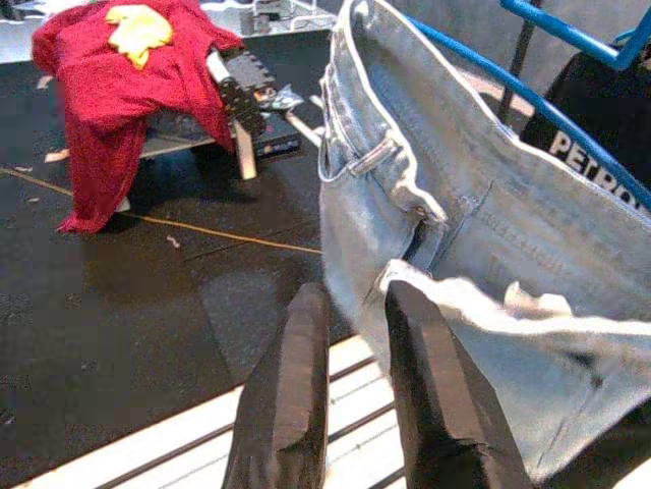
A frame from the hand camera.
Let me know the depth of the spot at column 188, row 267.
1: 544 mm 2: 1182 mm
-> 2: 1182 mm
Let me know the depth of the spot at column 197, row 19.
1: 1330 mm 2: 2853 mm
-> 1: 1330 mm
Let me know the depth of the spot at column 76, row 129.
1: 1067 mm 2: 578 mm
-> 1: 1067 mm
